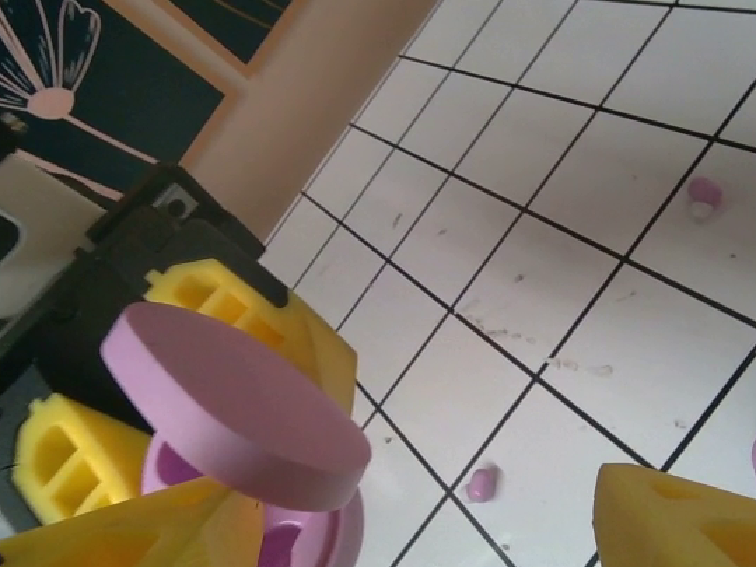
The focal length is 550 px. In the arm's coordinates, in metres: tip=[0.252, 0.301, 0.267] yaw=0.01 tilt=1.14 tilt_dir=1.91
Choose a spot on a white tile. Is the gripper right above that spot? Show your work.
White tile: at (746, 258)
Going straight down, the gripper lands at: (427, 495)
Gap right in the picture: about 0.059 m
Gap up in the picture: about 0.170 m
Picture right, in the arm's axes = (cos(yaw), sin(yaw)) = (cos(0.01), sin(0.01)) = (1.000, 0.010)
Picture up, in the arm's axes = (-sin(yaw), cos(yaw)) = (-0.010, 1.000)
Move = gap right * picture right + gap up * picture up = 0.059 * (1.000, 0.010) + 0.170 * (-0.010, 1.000) = (0.057, 0.171) m
New position = tip + move = (0.252, 0.301) + (0.057, 0.171) = (0.309, 0.472) m
Length of the move = sqrt(0.057^2 + 0.171^2) = 0.180 m
Lined up (within 0.02 m)? 0.180 >= 0.02, so no
